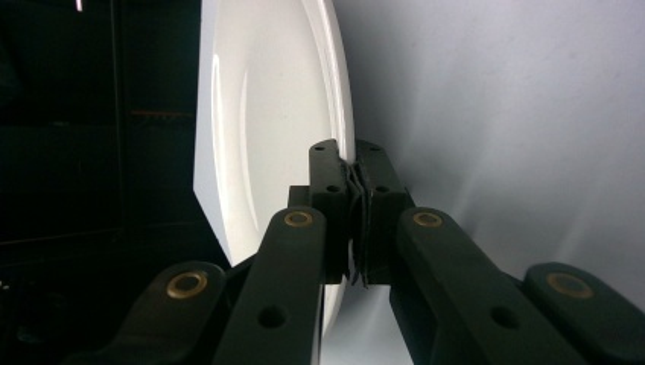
- How far into the scene is pixel (238, 215), counting from the camera (inches)?
- 10.2 in.
- Checking: how far is the pale grey table @ (516, 137) from pixel (463, 134) (inches)? It may not be in the frame, in which case answer "n/a".
- 0.6 in.
